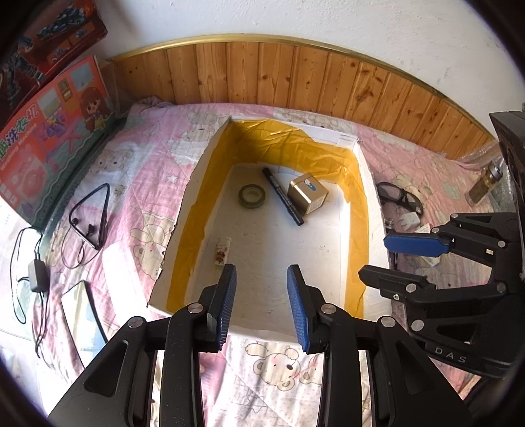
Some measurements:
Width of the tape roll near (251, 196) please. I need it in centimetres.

About 4.8 cm.

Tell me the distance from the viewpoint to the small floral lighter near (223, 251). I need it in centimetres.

About 29.1 cm.

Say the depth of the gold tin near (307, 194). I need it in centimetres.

About 31.1 cm.

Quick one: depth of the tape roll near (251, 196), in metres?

About 0.354 m.

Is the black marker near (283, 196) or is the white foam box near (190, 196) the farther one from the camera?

The black marker.

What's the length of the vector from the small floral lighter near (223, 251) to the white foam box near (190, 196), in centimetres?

About 10.0 cm.

